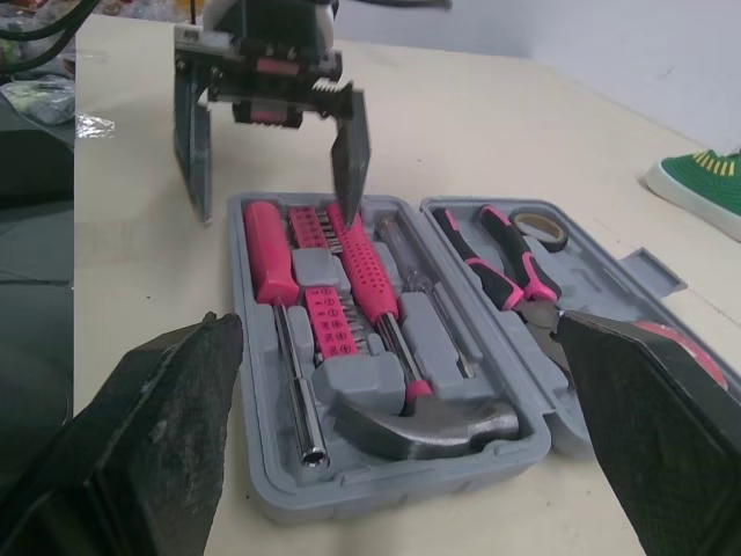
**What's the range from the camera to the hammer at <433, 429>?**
Somewhere near 0.181 meters.

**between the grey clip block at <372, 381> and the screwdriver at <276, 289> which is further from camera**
The screwdriver is farther.

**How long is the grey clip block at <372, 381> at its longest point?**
Approximately 0.039 meters.

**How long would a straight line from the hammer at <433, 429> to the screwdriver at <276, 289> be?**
~0.101 meters

